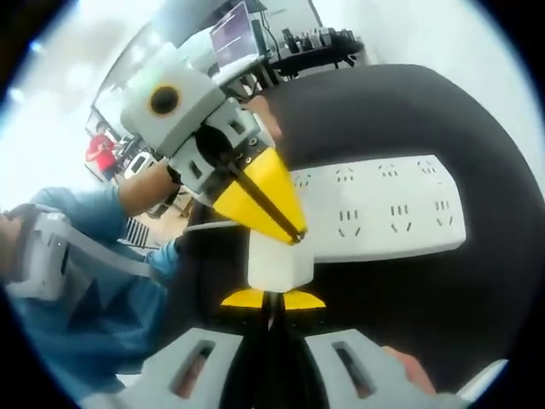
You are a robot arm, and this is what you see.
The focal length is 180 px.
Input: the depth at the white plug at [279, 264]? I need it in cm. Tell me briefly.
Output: 10.5cm or so.
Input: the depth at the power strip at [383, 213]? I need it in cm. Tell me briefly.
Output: 12.7cm or so.
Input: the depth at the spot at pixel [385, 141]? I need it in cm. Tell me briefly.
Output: 20.4cm or so.
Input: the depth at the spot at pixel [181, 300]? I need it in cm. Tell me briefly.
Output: 19.2cm or so.
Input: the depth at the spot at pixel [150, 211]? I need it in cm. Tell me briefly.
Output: 87.6cm or so.
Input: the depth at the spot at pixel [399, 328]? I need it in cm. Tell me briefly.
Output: 9.4cm or so.
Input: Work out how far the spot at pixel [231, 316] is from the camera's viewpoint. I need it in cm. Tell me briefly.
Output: Its depth is about 7.3cm.
